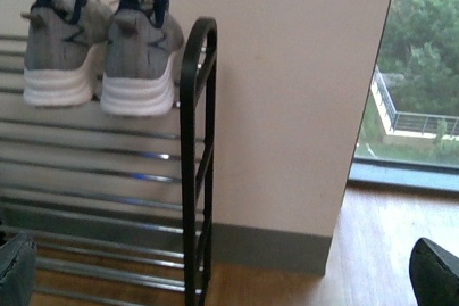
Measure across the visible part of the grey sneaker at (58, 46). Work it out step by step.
Real size ≈ 8.8 cm
Endpoints: (26, 46), (98, 46)
Size in the image = 98 - 26 = 72 px
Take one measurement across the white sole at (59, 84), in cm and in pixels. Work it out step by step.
Real size ≈ 9.3 cm
Endpoints: (24, 96), (93, 73)
Size in the image = √((93 - 24)² + (96 - 73)²) = 73 px
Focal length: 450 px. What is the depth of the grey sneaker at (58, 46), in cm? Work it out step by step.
Distance = focal length · real size / size in the image = 450 · 8.8 / 72 = 55.0 cm
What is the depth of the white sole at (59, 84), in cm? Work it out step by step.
Distance = focal length · real size / size in the image = 450 · 9.3 / 73 = 57.3 cm
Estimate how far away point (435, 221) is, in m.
1.10
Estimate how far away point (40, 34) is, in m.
0.55
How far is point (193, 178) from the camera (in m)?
0.55
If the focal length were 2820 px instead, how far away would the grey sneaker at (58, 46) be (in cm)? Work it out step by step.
Distance = focal length · real size / size in the image = 2820 · 8.8 / 72 = 344.7 cm
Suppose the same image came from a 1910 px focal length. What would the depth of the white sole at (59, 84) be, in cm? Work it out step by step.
Distance = focal length · real size / size in the image = 1910 · 9.3 / 73 = 243.3 cm
